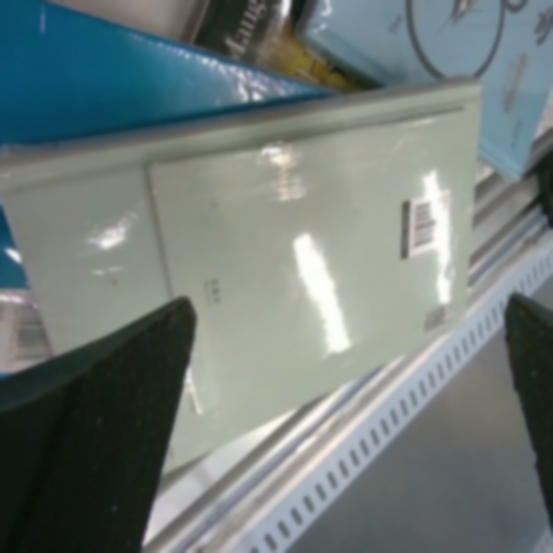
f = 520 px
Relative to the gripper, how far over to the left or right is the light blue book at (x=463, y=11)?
0.070 m right
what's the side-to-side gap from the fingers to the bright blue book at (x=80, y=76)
0.092 m left
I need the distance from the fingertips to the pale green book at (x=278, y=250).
~0.082 m
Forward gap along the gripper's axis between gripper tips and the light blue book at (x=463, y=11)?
~0.223 m
